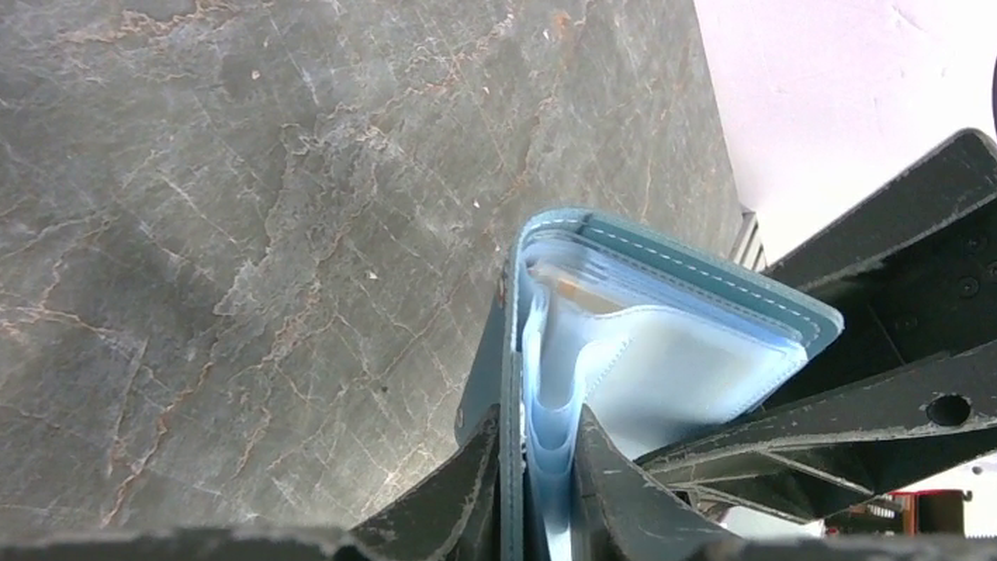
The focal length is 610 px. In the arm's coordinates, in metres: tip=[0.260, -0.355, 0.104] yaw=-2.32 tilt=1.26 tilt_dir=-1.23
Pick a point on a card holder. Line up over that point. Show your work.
Card holder: at (672, 338)
Spot straight below the gripper: (307, 415)
Offset right in the picture ≈ -0.002 m
Offset up in the picture ≈ 0.016 m
Picture right, in the arm's axes = (cos(yaw), sin(yaw)) = (cos(-2.32), sin(-2.32)) = (-0.681, -0.732)
Picture up, in the arm's axes = (-sin(yaw), cos(yaw)) = (0.732, -0.681)
Move = offset right × picture right + offset up × picture up = -0.002 × (-0.681, -0.732) + 0.016 × (0.732, -0.681) = (0.013, -0.009) m
Goal = tip + move = (0.260, -0.355) + (0.013, -0.009) = (0.273, -0.364) m
Distance to move = √(0.013² + (-0.009)²) = 0.016 m
Lined up to begin with (within 0.02 m)? 0.016 < 0.02, so yes
